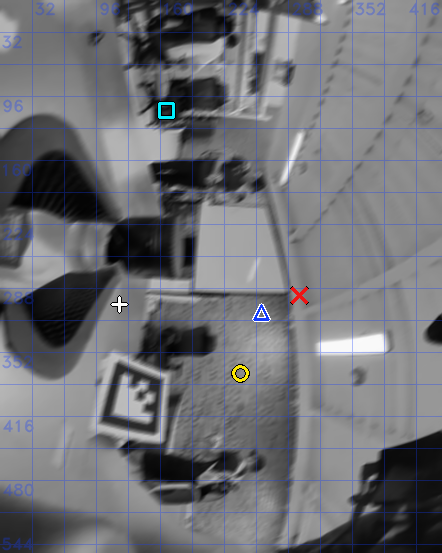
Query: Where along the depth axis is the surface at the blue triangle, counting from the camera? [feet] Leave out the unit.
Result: 10.4
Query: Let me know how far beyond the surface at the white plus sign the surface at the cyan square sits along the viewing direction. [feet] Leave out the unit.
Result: 5.3
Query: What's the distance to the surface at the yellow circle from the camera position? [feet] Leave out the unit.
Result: 9.2
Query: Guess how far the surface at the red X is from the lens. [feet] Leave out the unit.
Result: 10.9
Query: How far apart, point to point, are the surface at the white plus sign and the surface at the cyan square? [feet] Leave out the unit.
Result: 10.4
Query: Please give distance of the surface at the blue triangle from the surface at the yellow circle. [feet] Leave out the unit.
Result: 3.6
